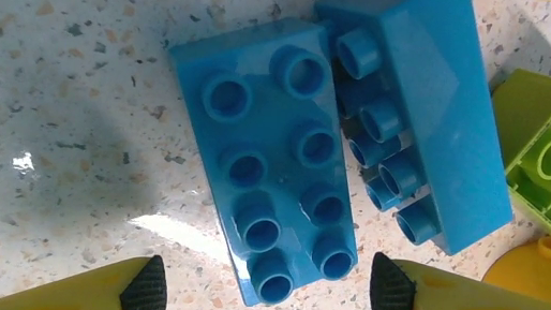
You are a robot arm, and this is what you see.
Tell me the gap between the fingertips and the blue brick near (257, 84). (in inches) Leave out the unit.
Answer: 1.7
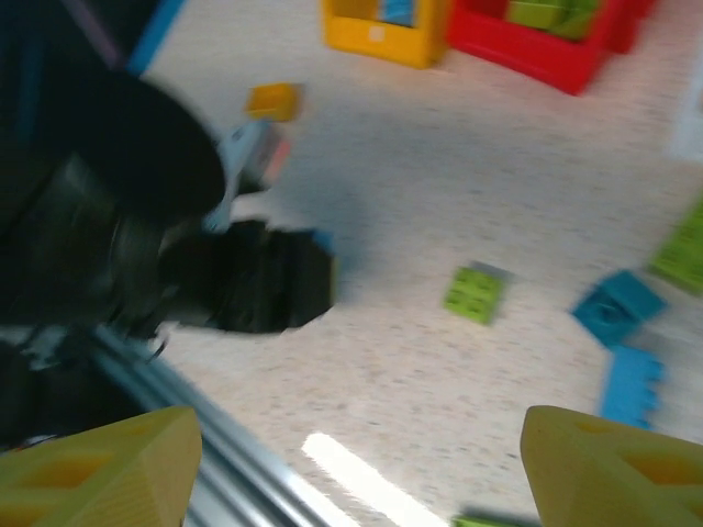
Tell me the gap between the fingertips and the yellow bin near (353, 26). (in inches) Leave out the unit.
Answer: 14.8
